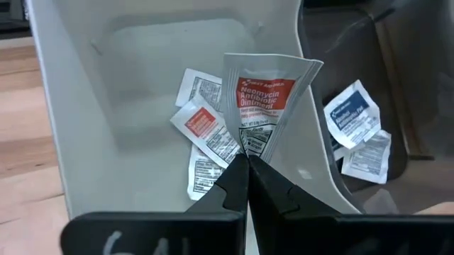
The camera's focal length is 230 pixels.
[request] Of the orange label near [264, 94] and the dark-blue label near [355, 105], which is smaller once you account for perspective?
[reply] orange label
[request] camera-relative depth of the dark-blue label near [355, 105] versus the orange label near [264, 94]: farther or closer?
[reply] farther
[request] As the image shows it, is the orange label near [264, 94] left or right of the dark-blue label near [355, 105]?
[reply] left
